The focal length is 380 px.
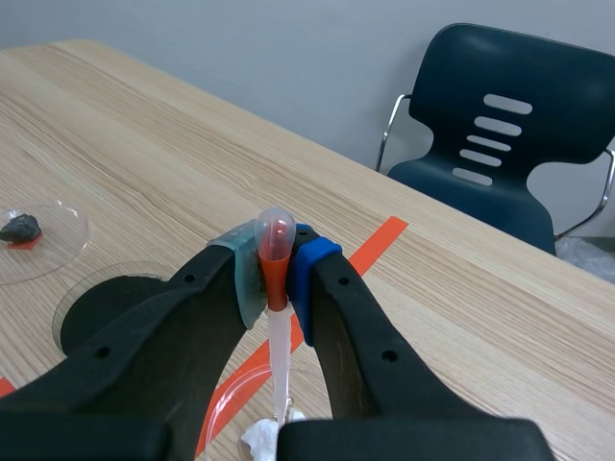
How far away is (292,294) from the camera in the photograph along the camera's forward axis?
0.108 m

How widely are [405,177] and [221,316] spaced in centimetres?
98.2

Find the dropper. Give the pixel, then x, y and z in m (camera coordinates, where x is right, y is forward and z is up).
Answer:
(277, 351), at (-0.012, 0.128, -0.042)

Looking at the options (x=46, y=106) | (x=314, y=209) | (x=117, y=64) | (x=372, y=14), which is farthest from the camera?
(x=372, y=14)

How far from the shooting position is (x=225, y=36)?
0.920 m

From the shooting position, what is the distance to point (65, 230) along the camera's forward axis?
1.060 ft

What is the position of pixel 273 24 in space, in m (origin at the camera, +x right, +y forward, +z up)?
(-0.096, 0.892, 0.489)

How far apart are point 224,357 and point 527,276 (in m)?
0.342

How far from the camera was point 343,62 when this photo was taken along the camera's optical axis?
3.080ft

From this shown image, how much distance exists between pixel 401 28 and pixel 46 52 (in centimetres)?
71.8

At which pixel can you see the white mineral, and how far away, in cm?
(261,437), 20.9 cm

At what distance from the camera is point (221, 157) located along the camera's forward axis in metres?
0.439

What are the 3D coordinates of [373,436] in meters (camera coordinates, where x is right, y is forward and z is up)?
(0.007, 0.042, -0.024)

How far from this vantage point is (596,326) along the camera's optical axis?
318mm

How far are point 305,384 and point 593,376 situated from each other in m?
0.220

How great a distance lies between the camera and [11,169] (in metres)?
0.374

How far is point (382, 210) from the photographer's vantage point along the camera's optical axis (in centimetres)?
40.2

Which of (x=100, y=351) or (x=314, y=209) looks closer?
(x=100, y=351)

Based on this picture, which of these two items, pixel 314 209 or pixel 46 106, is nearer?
pixel 314 209
